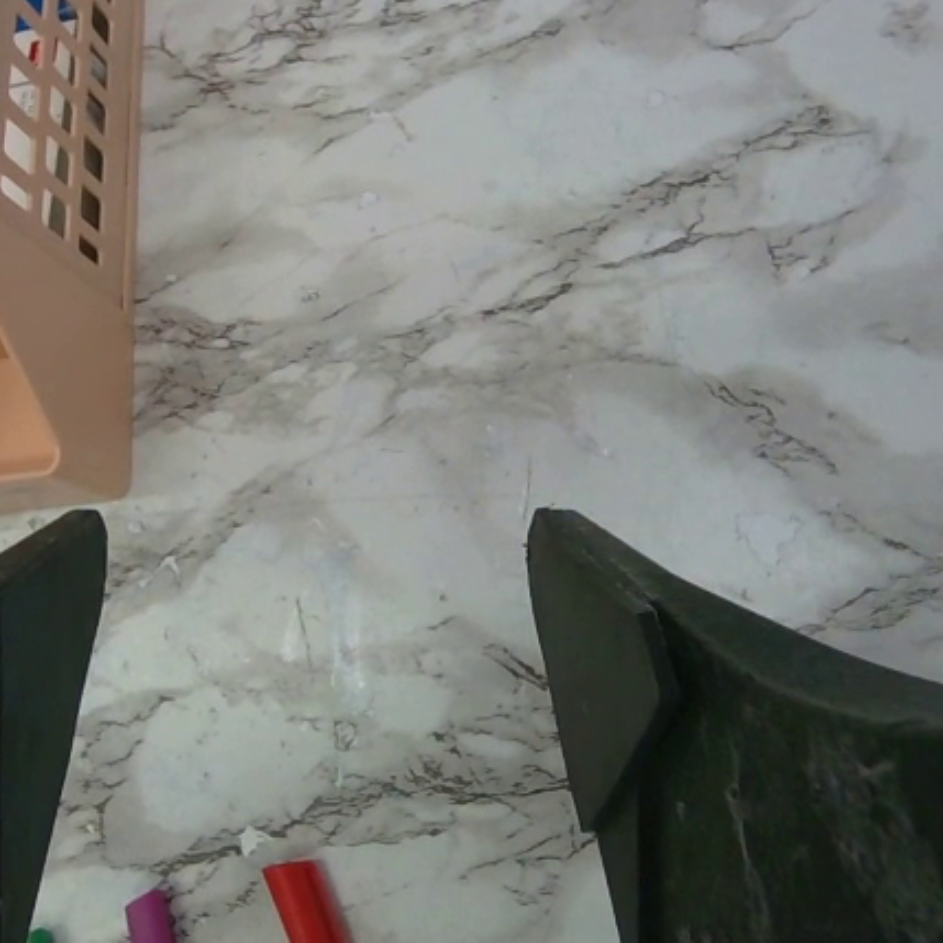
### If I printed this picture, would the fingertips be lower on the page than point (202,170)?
Yes.

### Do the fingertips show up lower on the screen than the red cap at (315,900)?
No.

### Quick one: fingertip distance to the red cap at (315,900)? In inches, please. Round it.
6 inches.

